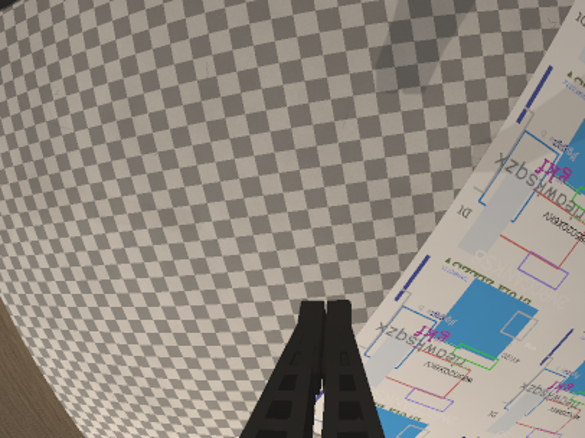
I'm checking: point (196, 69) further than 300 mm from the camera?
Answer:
no
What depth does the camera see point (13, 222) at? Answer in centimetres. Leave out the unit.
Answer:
22.7
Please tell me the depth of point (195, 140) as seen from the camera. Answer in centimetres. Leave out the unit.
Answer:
18.5
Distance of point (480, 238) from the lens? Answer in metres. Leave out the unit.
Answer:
0.181
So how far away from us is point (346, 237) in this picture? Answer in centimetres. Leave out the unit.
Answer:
19.1
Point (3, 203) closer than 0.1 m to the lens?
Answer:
no
